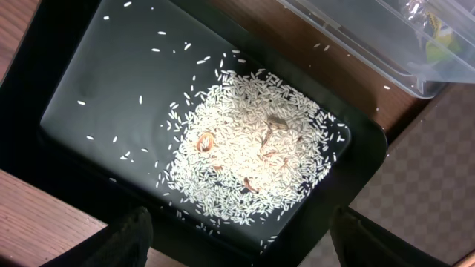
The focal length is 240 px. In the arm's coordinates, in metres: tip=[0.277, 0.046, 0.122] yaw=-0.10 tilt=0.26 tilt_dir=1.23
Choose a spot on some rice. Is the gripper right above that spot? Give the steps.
Rice: pixel (252, 148)
Spot straight below the gripper: (229, 143)
Error right in the image ≈ 0.021 m
Error up in the image ≈ -0.005 m
Image right, in the arm's axes = (cos(yaw), sin(yaw)) = (cos(-0.10), sin(-0.10)) = (0.995, -0.100)
Image up, in the arm's axes = (-sin(yaw), cos(yaw)) = (0.100, 0.995)
Move = error right × image right + error up × image up = 0.021 × (0.995, -0.100) + (-0.005) × (0.100, 0.995) = (0.020, -0.007) m
Goal = tip + move = (0.277, 0.046) + (0.020, -0.007) = (0.297, 0.039) m
Distance to move = √(0.020² + (-0.007)²) = 0.021 m
Lined up (within 0.02 m)? 0.021 ≥ 0.02, so no
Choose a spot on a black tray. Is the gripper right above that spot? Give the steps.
Black tray: pixel (97, 81)
Spot straight below the gripper: (229, 143)
Error right in the image ≈ -0.114 m
Error up in the image ≈ 0.054 m
Image right, in the arm's axes = (cos(yaw), sin(yaw)) = (cos(-0.10), sin(-0.10)) = (0.995, -0.100)
Image up, in the arm's axes = (-sin(yaw), cos(yaw)) = (0.100, 0.995)
Move = error right × image right + error up × image up = -0.114 × (0.995, -0.100) + 0.054 × (0.100, 0.995) = (-0.108, 0.065) m
Goal = tip + move = (0.277, 0.046) + (-0.108, 0.065) = (0.169, 0.111) m
Distance to move = √((-0.108)² + 0.065²) = 0.126 m
Lined up (within 0.02 m)? 0.126 ≥ 0.02, so no
